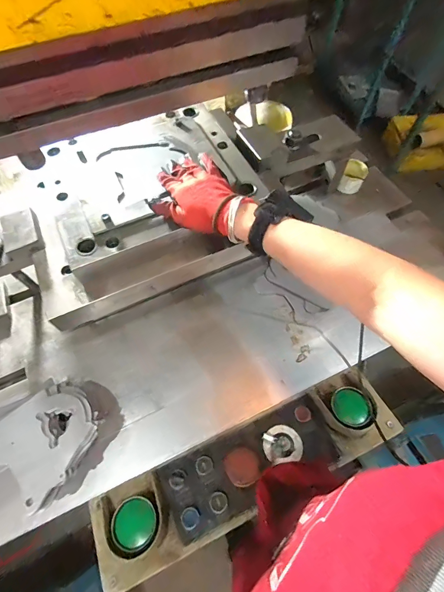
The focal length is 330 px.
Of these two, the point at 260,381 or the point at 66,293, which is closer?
the point at 66,293

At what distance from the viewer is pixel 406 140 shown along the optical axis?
6.317ft

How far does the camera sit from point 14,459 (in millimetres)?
440

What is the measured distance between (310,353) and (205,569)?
82.8 cm

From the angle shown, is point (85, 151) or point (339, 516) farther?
point (85, 151)

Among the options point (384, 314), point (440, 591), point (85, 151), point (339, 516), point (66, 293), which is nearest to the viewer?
point (440, 591)

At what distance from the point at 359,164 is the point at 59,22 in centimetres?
74.5

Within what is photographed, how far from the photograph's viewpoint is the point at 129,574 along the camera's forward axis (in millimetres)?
514

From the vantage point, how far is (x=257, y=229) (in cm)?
40.0

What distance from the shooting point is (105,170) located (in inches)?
20.74

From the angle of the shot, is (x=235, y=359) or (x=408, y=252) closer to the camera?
(x=235, y=359)

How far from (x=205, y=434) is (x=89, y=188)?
0.442 metres

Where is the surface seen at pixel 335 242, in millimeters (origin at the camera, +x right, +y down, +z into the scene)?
(125, -59, 357)

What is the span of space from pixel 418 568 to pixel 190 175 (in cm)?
47.9

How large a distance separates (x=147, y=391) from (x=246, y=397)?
0.171m

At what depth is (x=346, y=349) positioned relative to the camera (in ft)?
1.916

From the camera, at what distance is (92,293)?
0.485 m

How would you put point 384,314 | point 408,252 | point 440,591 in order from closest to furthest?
point 440,591 → point 384,314 → point 408,252

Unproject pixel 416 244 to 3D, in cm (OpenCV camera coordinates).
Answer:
(43.5, -11.5, 73.1)

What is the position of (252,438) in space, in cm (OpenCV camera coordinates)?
(5.5, 25.5, 59.8)

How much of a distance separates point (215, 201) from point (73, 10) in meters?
0.298

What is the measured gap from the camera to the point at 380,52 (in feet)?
6.640

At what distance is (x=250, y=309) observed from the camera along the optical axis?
630mm
